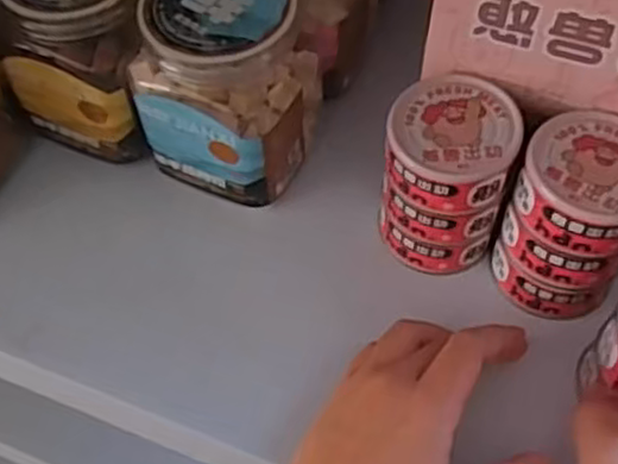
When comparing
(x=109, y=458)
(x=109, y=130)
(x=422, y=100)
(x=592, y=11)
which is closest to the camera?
(x=592, y=11)

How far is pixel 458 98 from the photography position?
393 mm

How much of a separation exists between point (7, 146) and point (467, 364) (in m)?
0.307

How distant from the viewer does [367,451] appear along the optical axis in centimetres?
34.9

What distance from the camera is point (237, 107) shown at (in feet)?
1.382

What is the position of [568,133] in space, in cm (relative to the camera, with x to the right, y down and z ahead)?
(12.5, -4.8, 38.1)

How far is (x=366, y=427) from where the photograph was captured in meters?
0.355

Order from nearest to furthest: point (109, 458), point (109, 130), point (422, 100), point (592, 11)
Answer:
point (592, 11), point (422, 100), point (109, 130), point (109, 458)

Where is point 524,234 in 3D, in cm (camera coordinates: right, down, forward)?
(10.7, 0.1, 39.1)

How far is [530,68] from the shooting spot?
38.3cm

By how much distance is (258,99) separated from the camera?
0.428 meters

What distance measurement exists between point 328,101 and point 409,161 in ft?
0.405

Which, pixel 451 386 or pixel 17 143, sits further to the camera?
pixel 17 143

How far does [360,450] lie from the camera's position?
0.350 m

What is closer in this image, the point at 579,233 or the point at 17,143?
the point at 579,233

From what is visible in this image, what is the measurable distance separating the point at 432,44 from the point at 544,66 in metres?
0.056

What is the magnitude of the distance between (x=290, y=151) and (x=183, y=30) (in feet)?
0.328

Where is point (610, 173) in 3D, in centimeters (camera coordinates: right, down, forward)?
(14.1, -2.8, 37.0)

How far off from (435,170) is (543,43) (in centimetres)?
7.8

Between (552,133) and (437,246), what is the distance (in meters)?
0.084

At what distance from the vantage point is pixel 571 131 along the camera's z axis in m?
0.381

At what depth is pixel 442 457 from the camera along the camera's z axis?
34.9 cm

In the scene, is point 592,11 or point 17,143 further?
point 17,143
